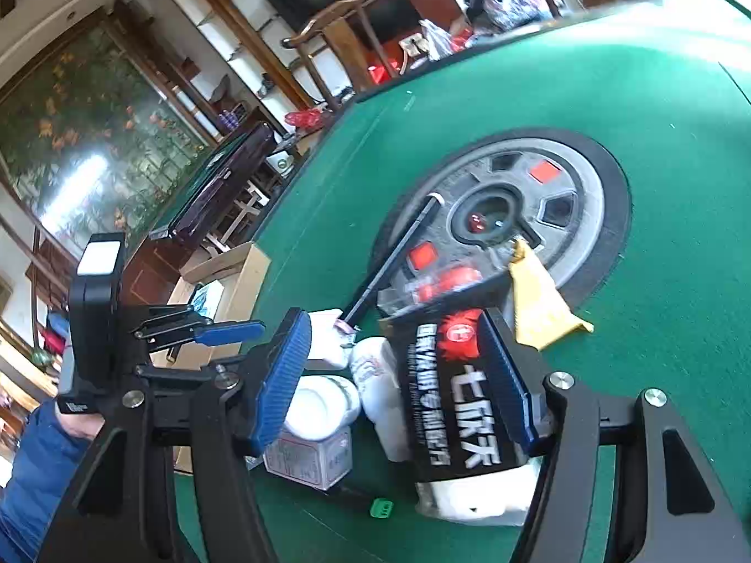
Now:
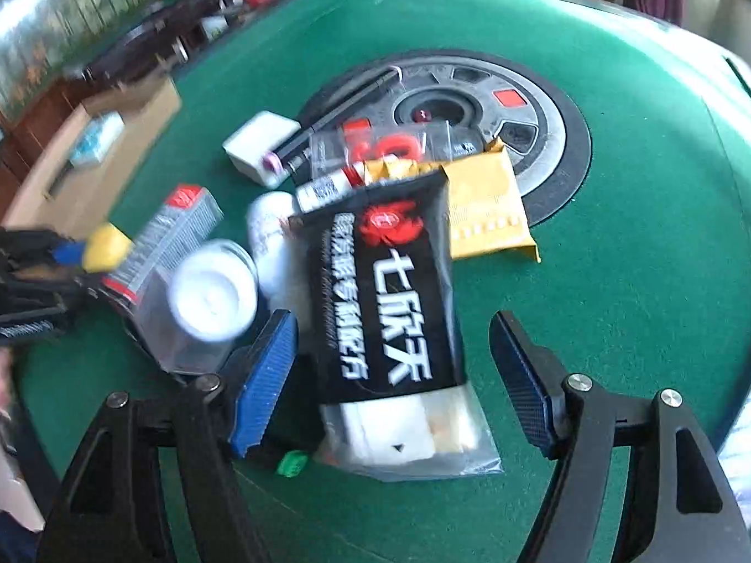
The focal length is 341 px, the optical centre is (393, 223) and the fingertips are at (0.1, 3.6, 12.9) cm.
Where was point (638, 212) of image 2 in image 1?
[685, 237]
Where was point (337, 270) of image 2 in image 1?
[422, 384]
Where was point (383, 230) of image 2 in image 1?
[458, 344]
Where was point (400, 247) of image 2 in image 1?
[472, 361]
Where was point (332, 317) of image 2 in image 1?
[420, 422]
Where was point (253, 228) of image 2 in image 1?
[354, 372]
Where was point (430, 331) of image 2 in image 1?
[498, 428]
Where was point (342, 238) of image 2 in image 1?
[425, 354]
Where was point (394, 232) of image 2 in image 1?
[467, 345]
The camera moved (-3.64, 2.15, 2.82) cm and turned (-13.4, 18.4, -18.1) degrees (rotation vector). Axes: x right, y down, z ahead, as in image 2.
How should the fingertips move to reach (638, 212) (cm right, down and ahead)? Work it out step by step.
Same point in image 1: (685, 237)
Lens distortion: too large to triangulate
Depth: about 17.4 cm
Right of the camera: about 15.4 cm
Down from the camera: about -0.7 cm
Offset = (right, down, depth) - fingertips = (15.4, -0.7, 17.4) - (0.1, 3.6, 12.9) = (15.3, -4.3, 4.5) cm
Would closing now pinch that exact spot? no
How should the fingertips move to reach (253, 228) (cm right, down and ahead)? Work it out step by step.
Same point in image 1: (354, 372)
Lens distortion: small
Without the rotation = (354, 372) rotated by (13.4, -18.4, 18.1) degrees = (207, 259)
Shift in x = 207 - 253 = -46 px
Pixels from centre = 207 - 393 = -186 px
Depth = (focal length * move right - pixels from centre * move ahead) / shift = (341 * (-3.64) - (-186) * 2.82) / (-46) = (-1241.24 - (-524.52)) / (-46) = -716.72 / (-46) = 15.6 cm
Right of the camera: about -6.8 cm
Down from the camera: about 0.2 cm
Offset = (right, down, depth) - fingertips = (-6.8, 0.2, 15.6) - (0.1, 3.6, 12.9) = (-6.9, -3.4, 2.7) cm
Would closing now pinch that exact spot? no
